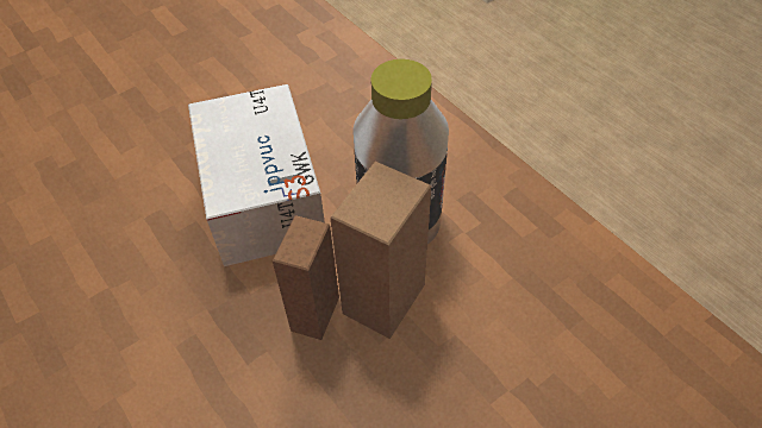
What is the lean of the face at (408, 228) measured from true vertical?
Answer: 1°.
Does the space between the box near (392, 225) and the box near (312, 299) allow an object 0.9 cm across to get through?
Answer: Nope.
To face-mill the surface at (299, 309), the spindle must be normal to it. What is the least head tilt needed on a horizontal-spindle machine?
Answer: 0°.
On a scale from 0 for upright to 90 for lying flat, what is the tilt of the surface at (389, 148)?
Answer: 29°.
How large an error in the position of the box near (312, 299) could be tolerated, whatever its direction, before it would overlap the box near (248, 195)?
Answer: 3.0 cm.
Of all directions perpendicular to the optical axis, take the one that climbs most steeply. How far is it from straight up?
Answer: 53°.
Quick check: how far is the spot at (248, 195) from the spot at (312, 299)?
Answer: 7.6 cm.
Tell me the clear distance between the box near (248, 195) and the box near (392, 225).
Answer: 3.5 cm.
